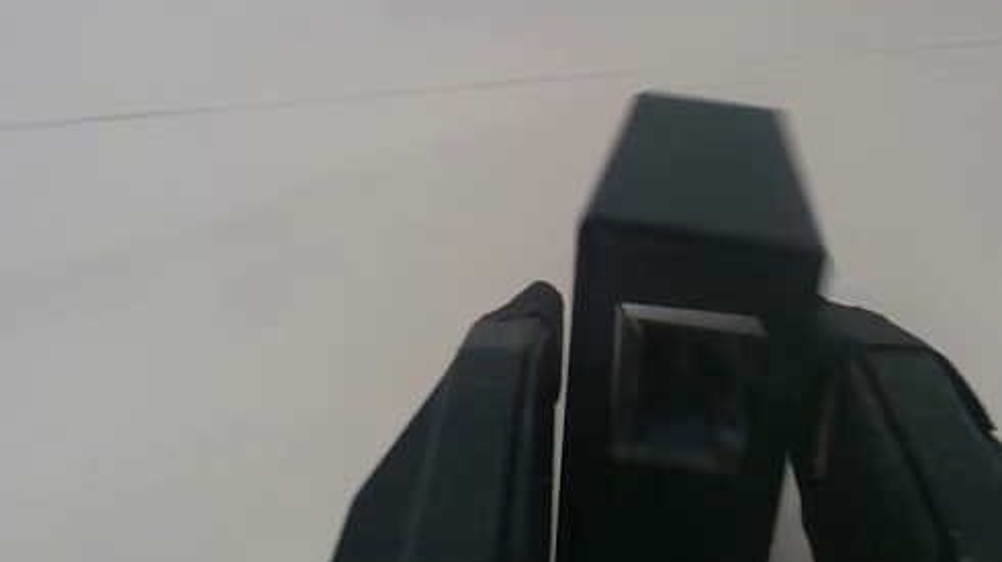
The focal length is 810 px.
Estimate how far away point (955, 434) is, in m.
0.067
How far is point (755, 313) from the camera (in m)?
0.075
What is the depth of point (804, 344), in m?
0.075
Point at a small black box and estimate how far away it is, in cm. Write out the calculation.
Pixel: (698, 274)
Edges: (567, 408), (791, 428)
Size in the image = sqrt((791 - 567)^2 + (428 - 408)^2) = 225 px
Real size: about 2.2 cm
Distance from the camera = focal length * real size / size in the image = 810 * 2.2 / 225 = 7.9 cm
